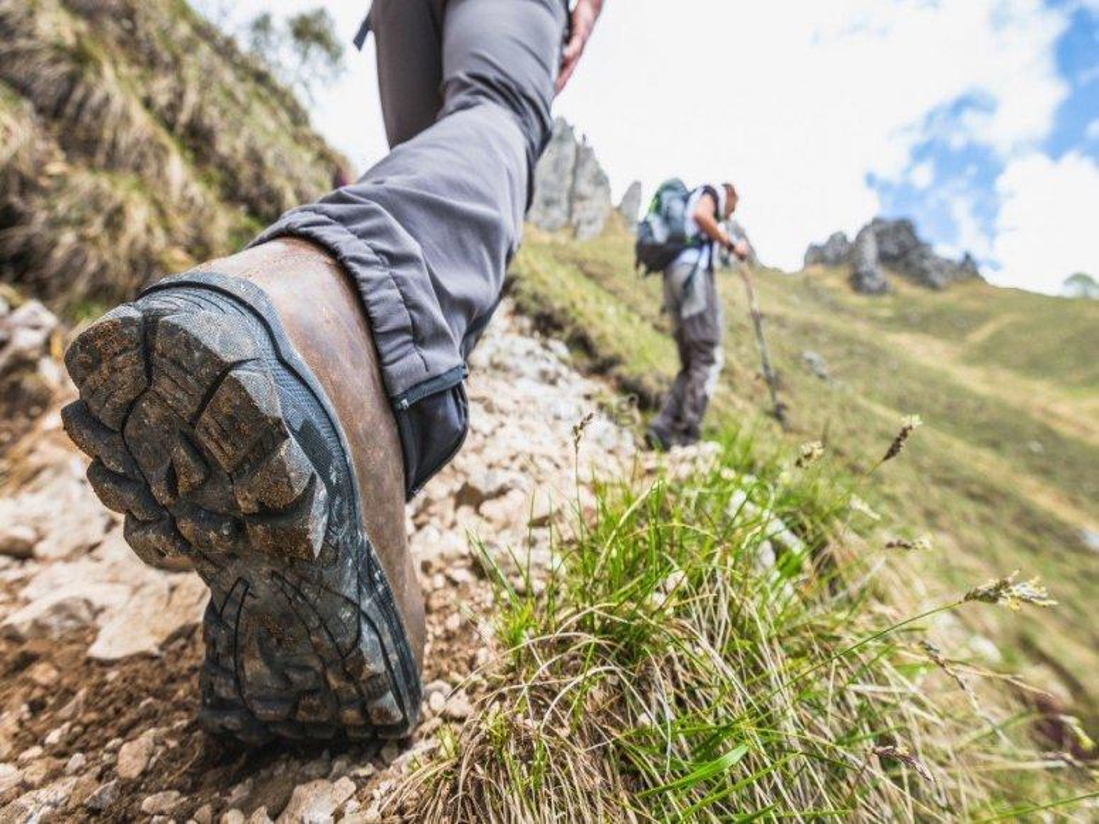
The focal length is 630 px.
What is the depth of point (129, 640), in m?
1.697
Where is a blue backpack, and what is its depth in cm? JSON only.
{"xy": [665, 227], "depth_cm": 405.2}
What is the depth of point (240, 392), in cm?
114.3
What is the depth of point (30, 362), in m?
2.646
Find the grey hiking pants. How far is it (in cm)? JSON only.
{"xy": [692, 351], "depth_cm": 388.4}
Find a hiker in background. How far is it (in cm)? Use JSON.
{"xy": [689, 299], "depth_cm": 390.4}
